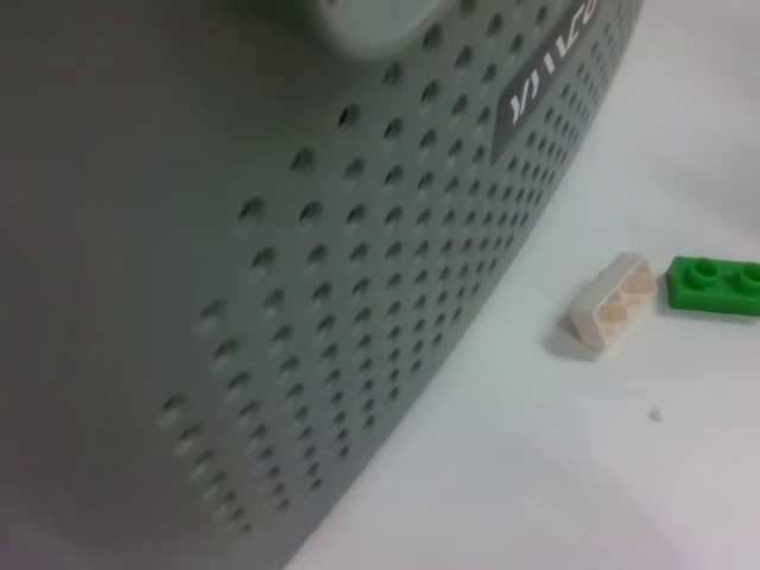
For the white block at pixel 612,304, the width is 2.1 cm.
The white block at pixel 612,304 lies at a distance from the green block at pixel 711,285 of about 3.7 cm.
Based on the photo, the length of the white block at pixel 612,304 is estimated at 3.5 cm.
